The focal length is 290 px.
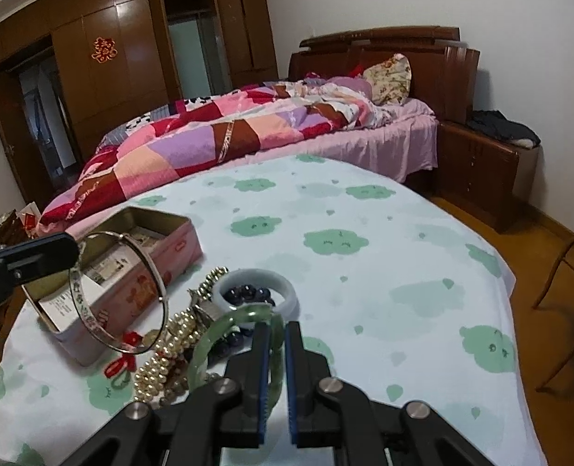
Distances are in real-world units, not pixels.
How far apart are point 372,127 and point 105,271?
1.30 m

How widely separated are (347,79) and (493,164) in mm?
994

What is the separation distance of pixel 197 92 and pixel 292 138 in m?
3.24

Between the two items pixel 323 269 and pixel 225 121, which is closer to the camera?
pixel 323 269

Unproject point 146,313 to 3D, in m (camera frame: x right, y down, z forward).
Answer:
(-0.141, 0.079, 0.253)

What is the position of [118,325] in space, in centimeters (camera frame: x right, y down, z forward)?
(-16.1, 8.6, 22.7)

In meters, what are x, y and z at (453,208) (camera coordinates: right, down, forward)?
(0.962, -0.161, 1.446)

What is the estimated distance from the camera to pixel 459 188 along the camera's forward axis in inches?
54.30

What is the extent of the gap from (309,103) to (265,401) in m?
1.46

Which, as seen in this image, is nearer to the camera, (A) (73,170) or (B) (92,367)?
(B) (92,367)

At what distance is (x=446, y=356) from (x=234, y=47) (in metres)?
3.67

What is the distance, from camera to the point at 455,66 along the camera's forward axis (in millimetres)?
1209

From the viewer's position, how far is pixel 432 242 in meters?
0.28

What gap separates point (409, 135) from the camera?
4.297 feet

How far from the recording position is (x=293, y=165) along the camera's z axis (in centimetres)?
50.1

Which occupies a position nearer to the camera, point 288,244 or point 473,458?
point 473,458

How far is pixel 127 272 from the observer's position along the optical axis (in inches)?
9.28

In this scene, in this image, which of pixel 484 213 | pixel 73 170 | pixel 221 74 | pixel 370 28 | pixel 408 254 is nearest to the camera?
pixel 408 254

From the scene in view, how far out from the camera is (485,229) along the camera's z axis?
4.130 feet

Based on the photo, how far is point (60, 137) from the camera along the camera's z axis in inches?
133.85

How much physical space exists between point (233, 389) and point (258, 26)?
154.52 inches

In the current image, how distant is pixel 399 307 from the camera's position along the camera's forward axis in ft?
0.72

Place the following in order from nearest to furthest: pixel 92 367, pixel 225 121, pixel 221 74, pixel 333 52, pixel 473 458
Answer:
1. pixel 473 458
2. pixel 92 367
3. pixel 225 121
4. pixel 333 52
5. pixel 221 74
